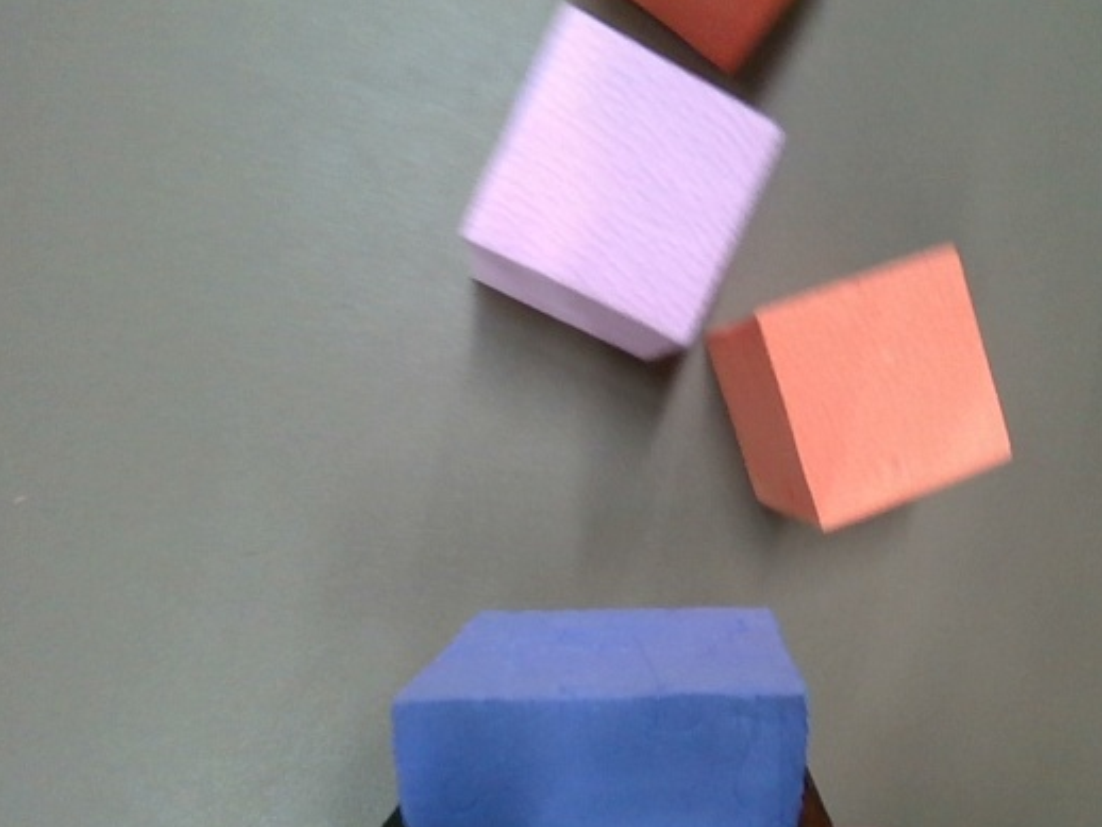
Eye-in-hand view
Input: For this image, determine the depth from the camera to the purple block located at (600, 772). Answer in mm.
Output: about 121 mm
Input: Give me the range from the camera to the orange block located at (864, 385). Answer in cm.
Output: about 22.2 cm
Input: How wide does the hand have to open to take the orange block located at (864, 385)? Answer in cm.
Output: about 8.0 cm
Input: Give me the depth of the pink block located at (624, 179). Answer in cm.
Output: about 20.0 cm
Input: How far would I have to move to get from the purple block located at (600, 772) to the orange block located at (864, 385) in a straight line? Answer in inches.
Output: about 5.4 in
